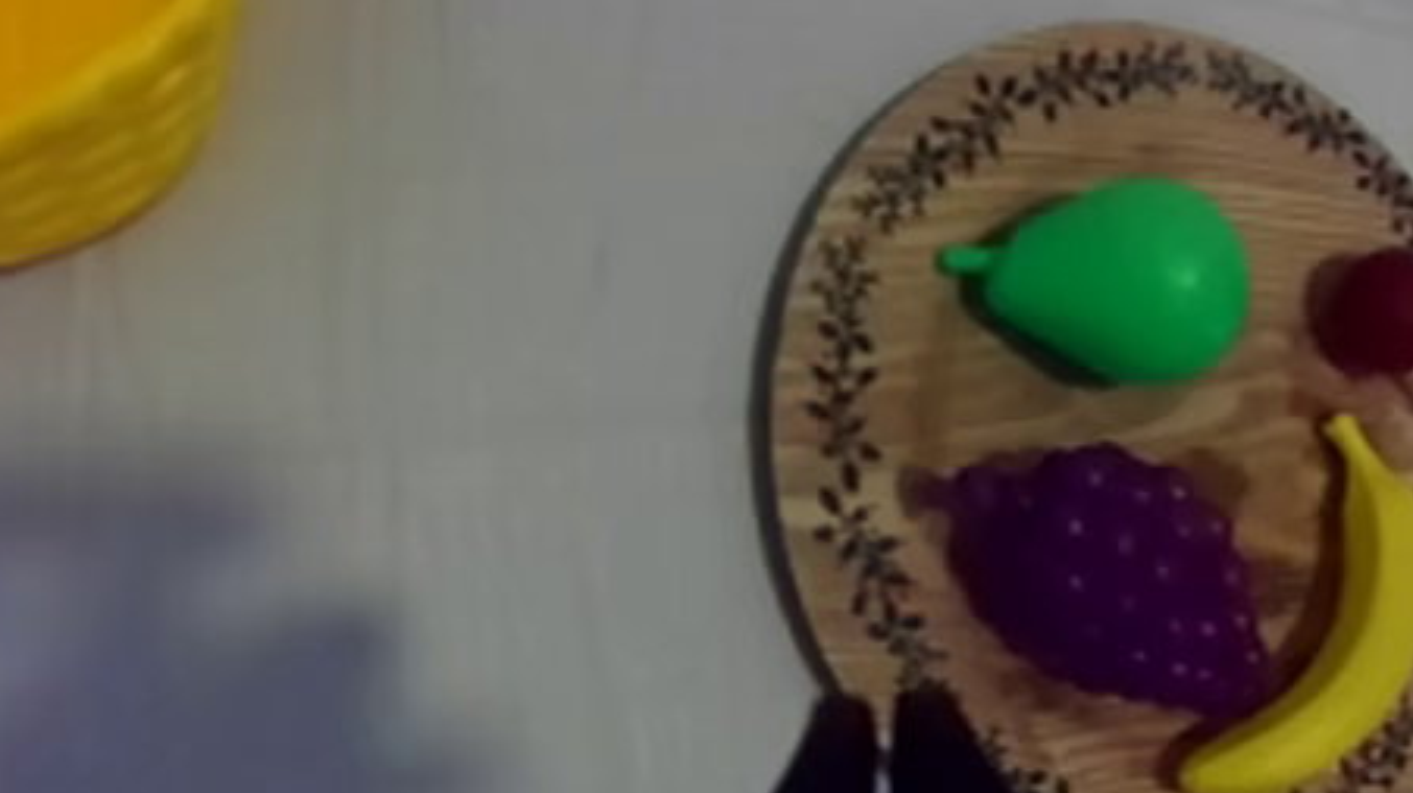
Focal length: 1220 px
> Does the pear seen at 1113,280 come after or before the image centre in a left-to-right scan?
After
> After a horizontal flip (left swapped with right), which half of the image would the wooden board seen at 1076,105 be in, left or right?
Left
> Would the pear be cut away before the middle if you cropped the photo bit by bit from its right side?
Yes
